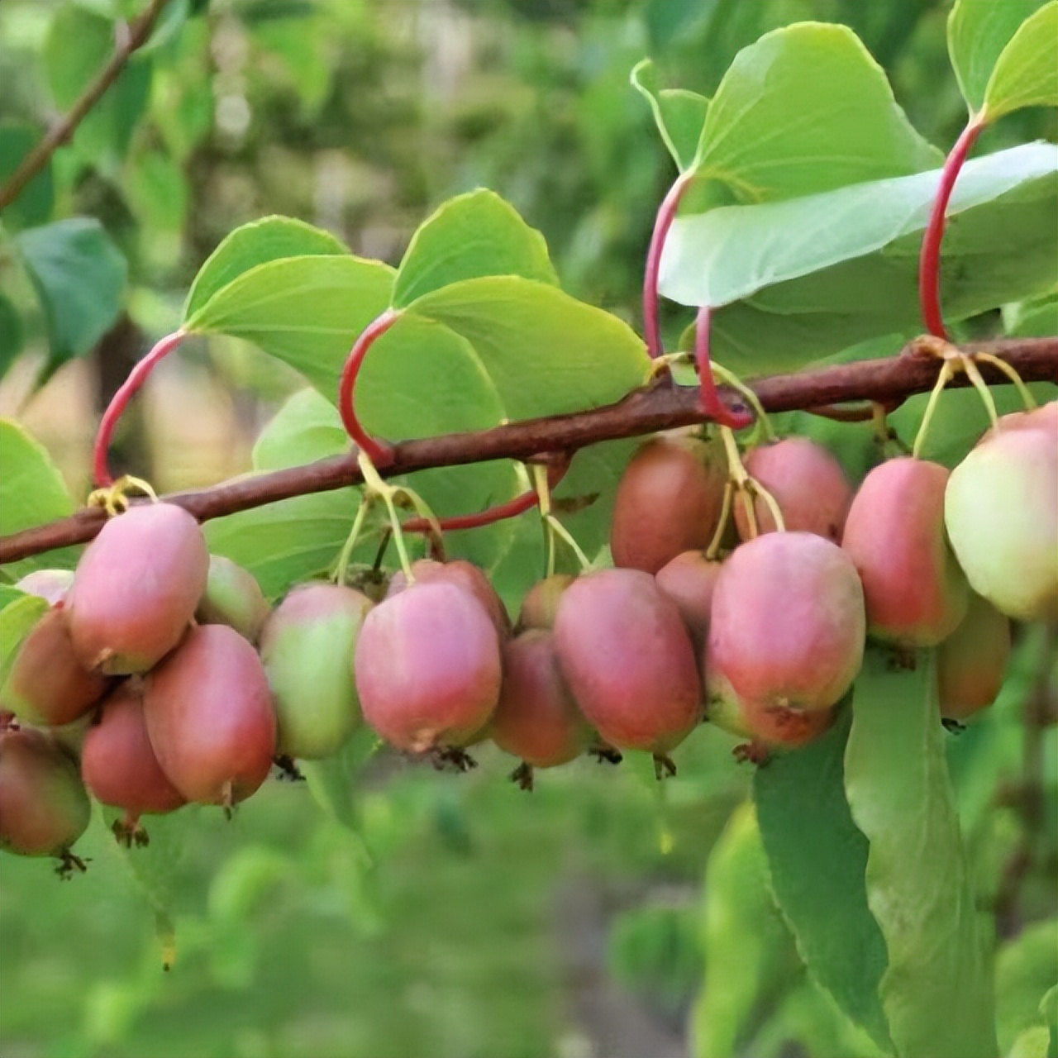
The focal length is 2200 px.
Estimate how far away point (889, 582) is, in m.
0.291
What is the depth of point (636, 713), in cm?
29.8
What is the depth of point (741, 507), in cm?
30.6
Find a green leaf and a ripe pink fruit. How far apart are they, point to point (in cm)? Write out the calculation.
Green leaf: at (823, 874), depth ≈ 34.2 cm
Ripe pink fruit: at (628, 660), depth ≈ 29.8 cm
Offset in the image plane ≈ 4.8 cm
Depth offset = 34.2 - 29.8 = 4.4 cm
Distance = √(offset in the image plane² + depth offset²) = √(4.8² + 4.4²) = 6.5 cm
